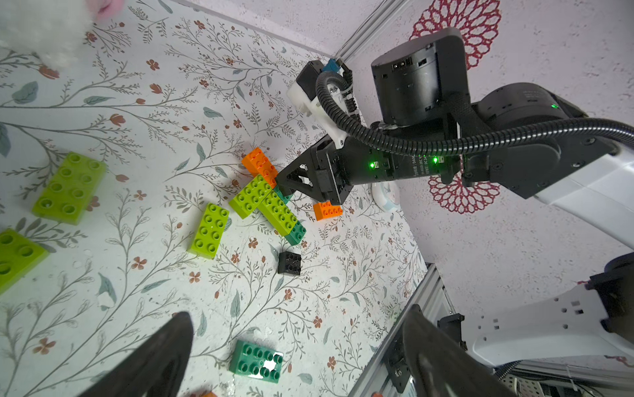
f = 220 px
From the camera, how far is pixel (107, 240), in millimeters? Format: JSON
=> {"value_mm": 241}
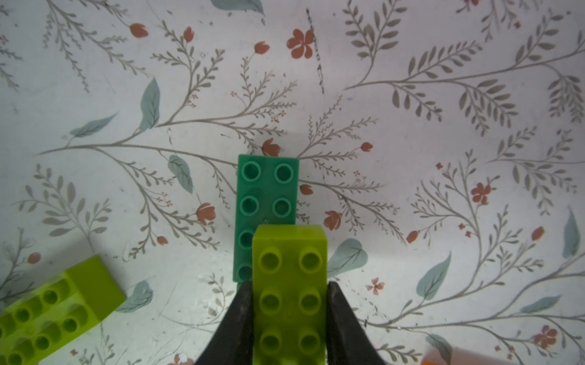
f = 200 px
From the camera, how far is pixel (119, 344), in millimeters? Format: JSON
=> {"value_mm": 128}
